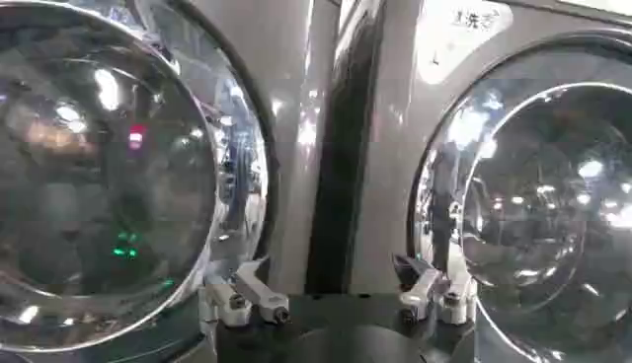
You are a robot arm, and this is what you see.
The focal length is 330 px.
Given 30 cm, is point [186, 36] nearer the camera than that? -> No
